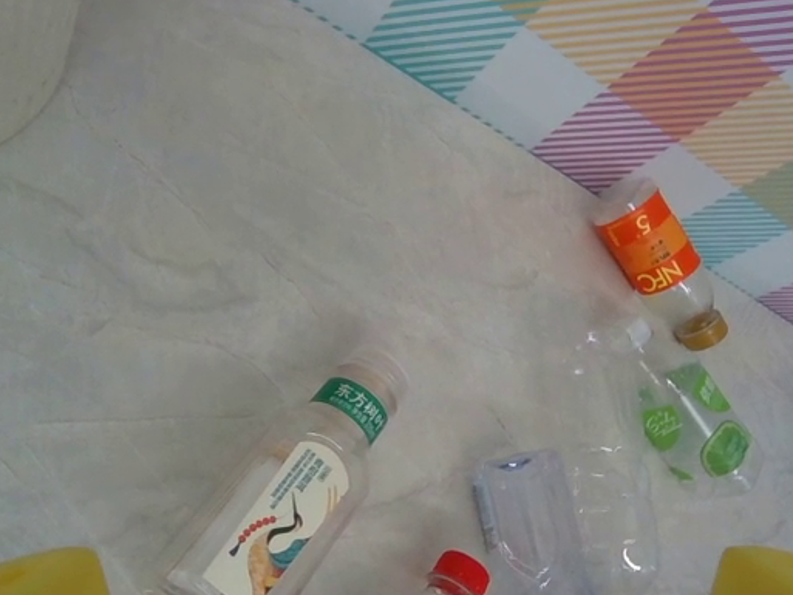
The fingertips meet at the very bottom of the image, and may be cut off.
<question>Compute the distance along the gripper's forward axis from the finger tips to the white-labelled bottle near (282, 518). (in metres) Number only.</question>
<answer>0.13</answer>
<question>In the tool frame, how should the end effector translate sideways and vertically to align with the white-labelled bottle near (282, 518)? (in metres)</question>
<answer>left 0.05, down 0.11</answer>
